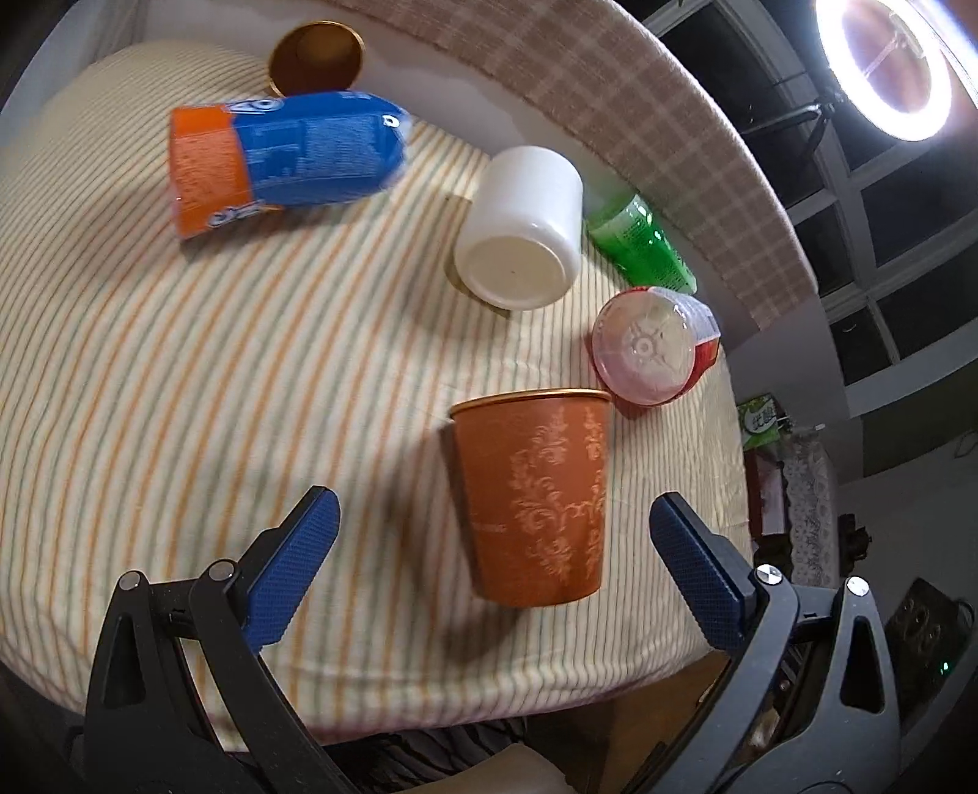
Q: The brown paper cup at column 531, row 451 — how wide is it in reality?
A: 5.5 cm
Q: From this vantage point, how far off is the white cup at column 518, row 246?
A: 18.1 cm
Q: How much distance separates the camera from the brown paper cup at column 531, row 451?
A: 13.1 cm
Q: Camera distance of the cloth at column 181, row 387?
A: 11.3 cm
